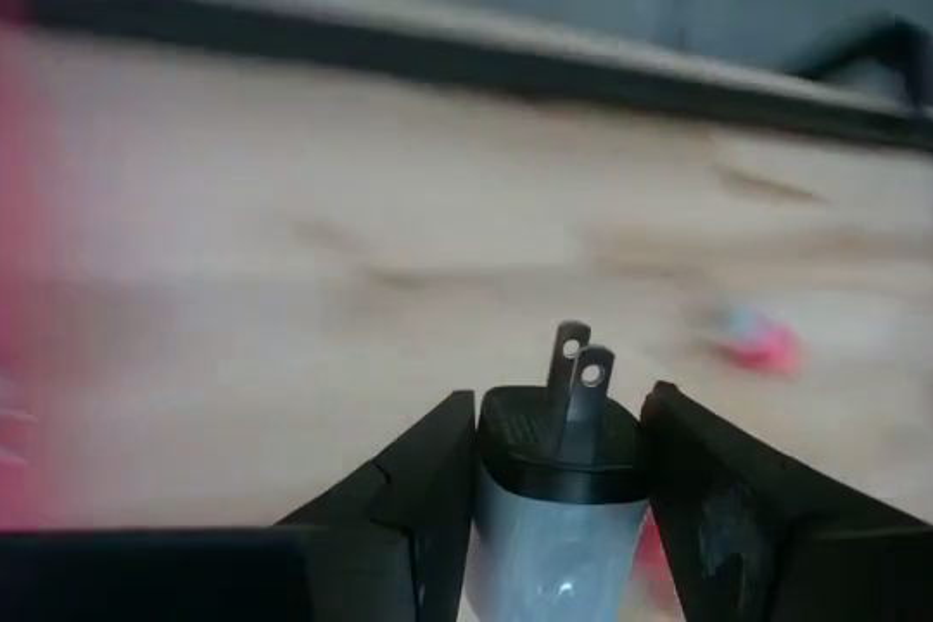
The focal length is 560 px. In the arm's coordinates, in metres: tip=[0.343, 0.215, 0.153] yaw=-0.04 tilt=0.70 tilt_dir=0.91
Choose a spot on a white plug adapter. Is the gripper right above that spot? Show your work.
White plug adapter: at (550, 529)
Going straight down, the gripper lands at: (563, 413)
Offset right in the image ≈ -0.012 m
Offset up in the image ≈ -0.018 m
Image right, in the arm's axes = (cos(yaw), sin(yaw)) = (cos(-0.04), sin(-0.04)) = (0.999, -0.040)
Image up, in the arm's axes = (-sin(yaw), cos(yaw)) = (0.040, 0.999)
Move = offset right × image right + offset up × image up = -0.012 × (0.999, -0.040) + (-0.018) × (0.040, 0.999) = (-0.013, -0.018) m
Target = tip + move = (0.343, 0.215) + (-0.013, -0.018) = (0.330, 0.197) m
Distance to move = √((-0.013)² + (-0.018)²) = 0.022 m
Lined up (within 0.02 m)? 0.022 ≥ 0.02, so no
